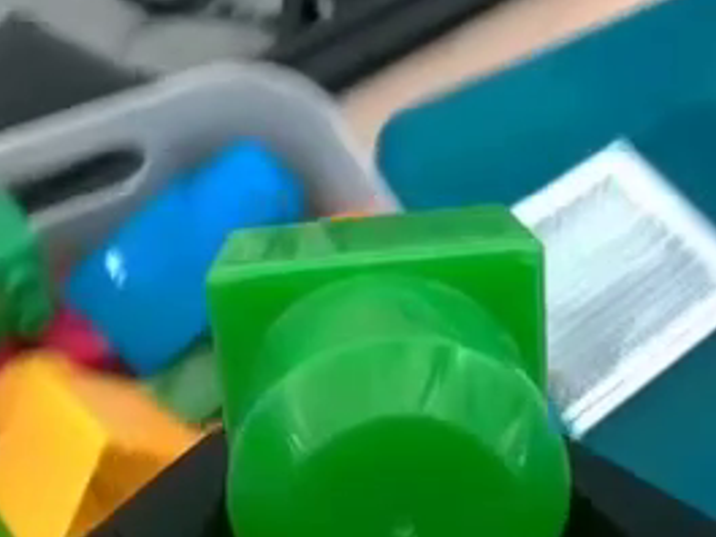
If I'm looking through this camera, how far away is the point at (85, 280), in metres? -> 0.208 metres
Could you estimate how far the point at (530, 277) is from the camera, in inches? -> 3.4 inches
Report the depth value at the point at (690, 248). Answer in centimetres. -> 28.0 centimetres
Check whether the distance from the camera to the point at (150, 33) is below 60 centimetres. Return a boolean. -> False
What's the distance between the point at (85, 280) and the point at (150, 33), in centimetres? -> 134.4 centimetres
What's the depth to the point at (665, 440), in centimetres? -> 26.3 centimetres
